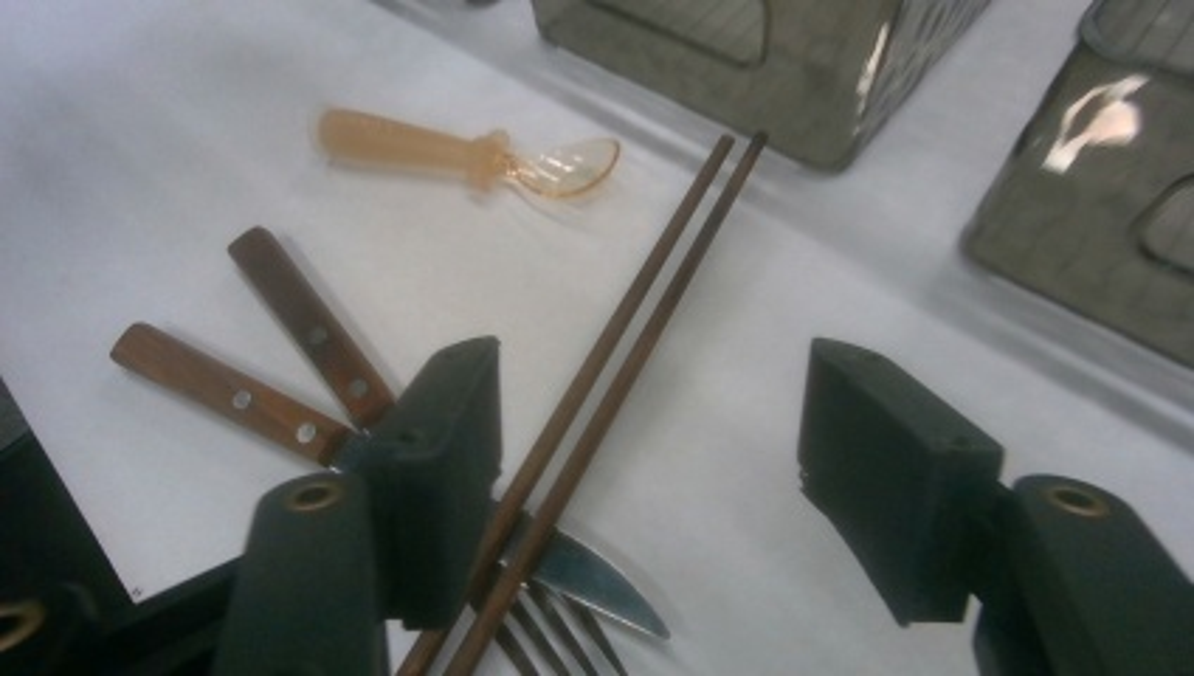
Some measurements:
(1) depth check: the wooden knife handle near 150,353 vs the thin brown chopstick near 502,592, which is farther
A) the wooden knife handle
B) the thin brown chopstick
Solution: A
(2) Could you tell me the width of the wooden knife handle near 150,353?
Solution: 14 millimeters.
